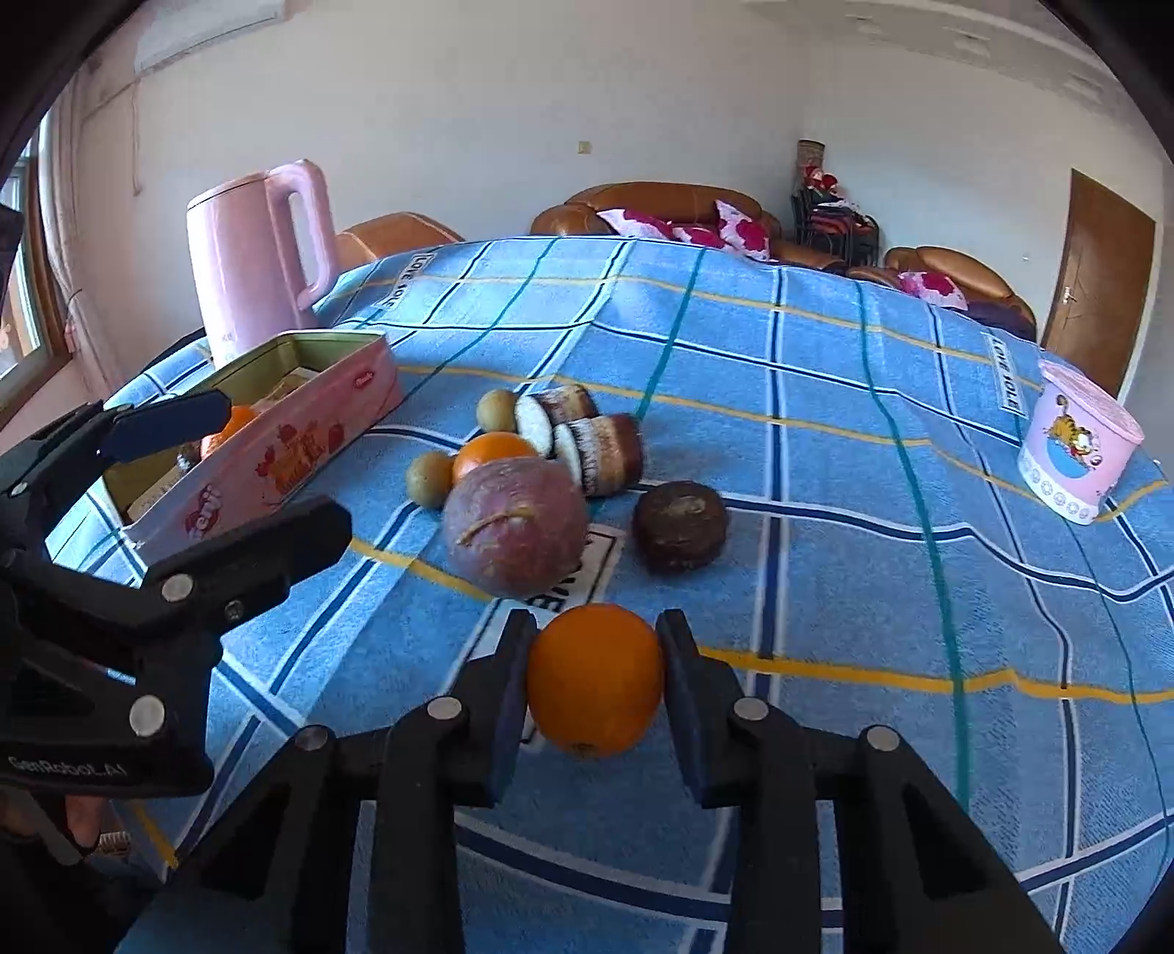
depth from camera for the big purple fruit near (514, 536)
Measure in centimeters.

13.0

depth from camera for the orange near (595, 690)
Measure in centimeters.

9.3

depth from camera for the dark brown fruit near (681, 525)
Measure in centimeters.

15.6

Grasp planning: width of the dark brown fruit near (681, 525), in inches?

1.4

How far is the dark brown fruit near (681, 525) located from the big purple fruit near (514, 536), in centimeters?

6.0

